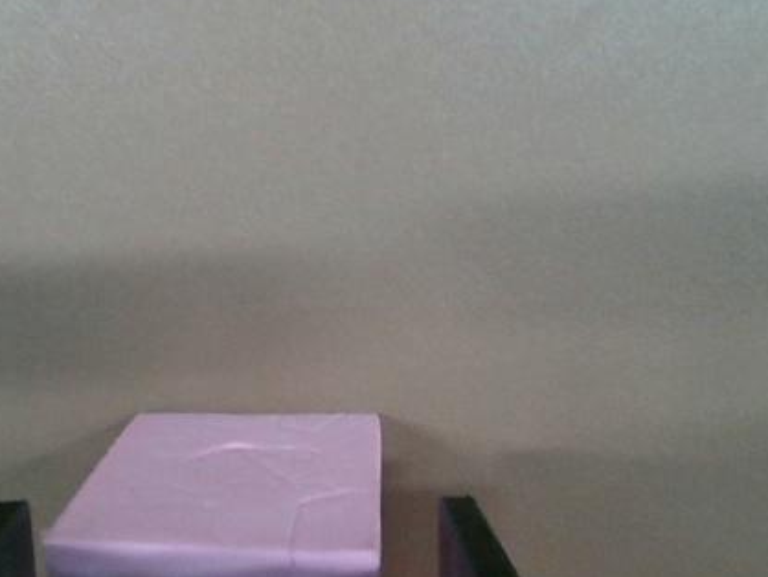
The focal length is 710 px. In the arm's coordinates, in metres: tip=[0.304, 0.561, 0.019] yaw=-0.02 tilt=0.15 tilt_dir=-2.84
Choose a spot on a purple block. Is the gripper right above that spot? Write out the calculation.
Purple block: pixel (214, 552)
Where the gripper would land: (238, 509)
Error right in the picture ≈ 0.003 m
Error up in the picture ≈ 0.014 m, after correcting for the viewing angle (in raw pixels, the point is below the landing spot)
Picture right, in the arm's axes = (cos(yaw), sin(yaw)) = (cos(-0.02), sin(-0.02)) = (1.000, -0.020)
Picture up, in the arm's axes = (-sin(yaw), cos(yaw)) = (0.020, 1.000)
Move = error right · picture right + error up · picture up = 0.003 · (1.000, -0.020) + 0.014 · (0.020, 1.000) = (0.003, 0.014) m
New position = tip + move = (0.304, 0.561) + (0.003, 0.014) = (0.307, 0.575) m
Distance to move = √(0.003² + 0.014²) = 0.014 m
Lined up (within 0.02 m)? 0.014 < 0.02, so yes
